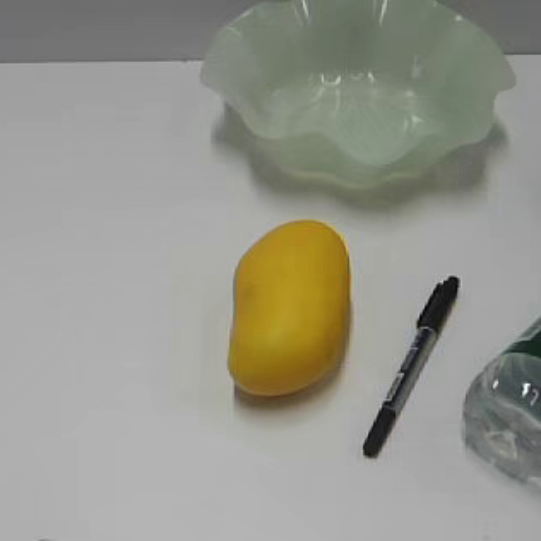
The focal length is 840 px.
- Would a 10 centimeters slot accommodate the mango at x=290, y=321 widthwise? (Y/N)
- Y
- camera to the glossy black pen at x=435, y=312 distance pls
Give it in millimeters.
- 481 millimeters
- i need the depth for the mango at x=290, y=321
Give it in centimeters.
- 42.4 centimeters
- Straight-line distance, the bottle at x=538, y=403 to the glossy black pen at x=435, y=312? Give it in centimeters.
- 10.8 centimeters
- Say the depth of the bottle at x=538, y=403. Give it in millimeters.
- 391 millimeters
